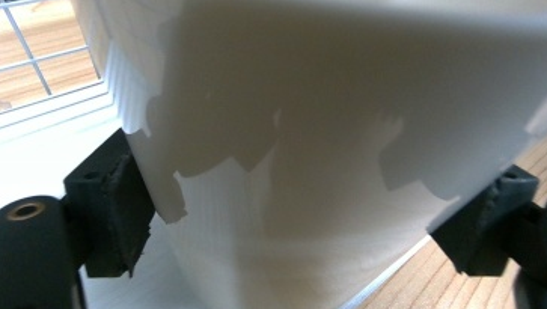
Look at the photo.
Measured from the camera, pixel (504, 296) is 13.2 centimeters away.
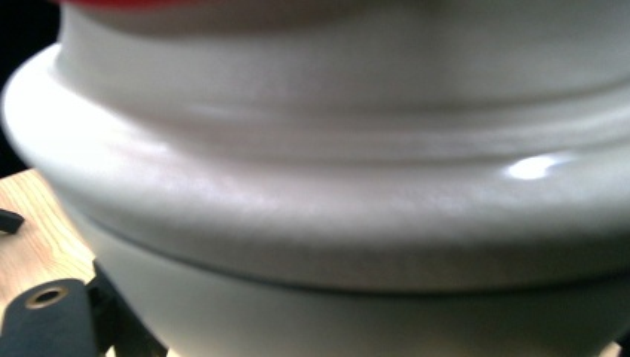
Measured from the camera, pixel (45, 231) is 36.5 centimeters away.
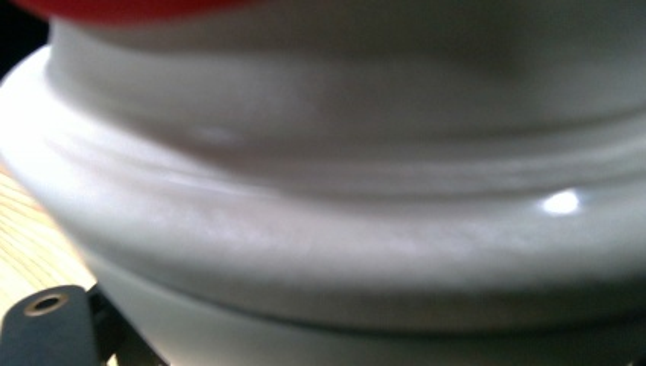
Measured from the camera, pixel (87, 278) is 18.4 centimeters away.
